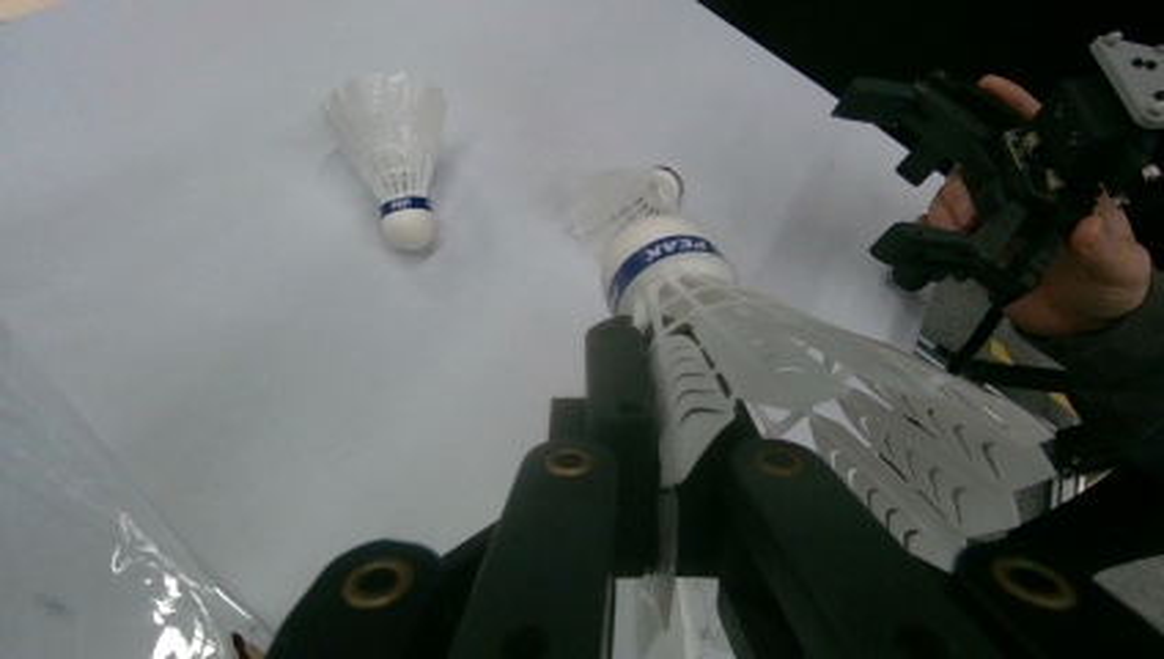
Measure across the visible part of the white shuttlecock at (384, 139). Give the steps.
Actual span ≈ 7.6 cm
Opposite edges: (384, 75), (384, 234)
Apparent span = 234 - 75 = 159 px
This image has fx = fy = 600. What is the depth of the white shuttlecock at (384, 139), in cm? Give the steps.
Depth = focal length * actual span / apparent span = 600 * 7.6 / 159 = 28.7 cm
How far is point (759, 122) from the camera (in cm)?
44.9
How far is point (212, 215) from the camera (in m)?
0.284
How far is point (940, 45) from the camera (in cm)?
59.2
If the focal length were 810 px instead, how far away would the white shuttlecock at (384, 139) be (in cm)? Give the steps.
Depth = focal length * actual span / apparent span = 810 * 7.6 / 159 = 38.7 cm
